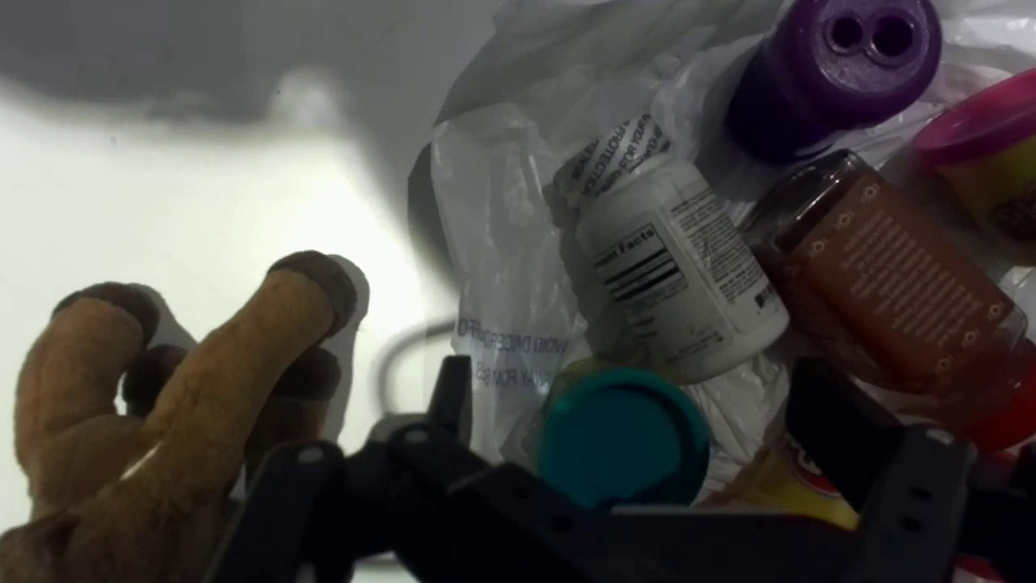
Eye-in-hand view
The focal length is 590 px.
**Question:** Pushing the white bottle near (687, 276) from its left side in the image, would it travel toward the edge or the middle of the photo?
**Answer:** the edge

**Question:** If the arm picks up objects in order from the left of the image to the right, which does it grab first, the white bottle near (687, 276) or the amber bottle near (898, 276)?
**Answer:** the white bottle

**Question:** Is the pink-lidded tub near (982, 154) more or less of a hazard to an arm working on the right side of the view than to one on the left?
**Answer:** more

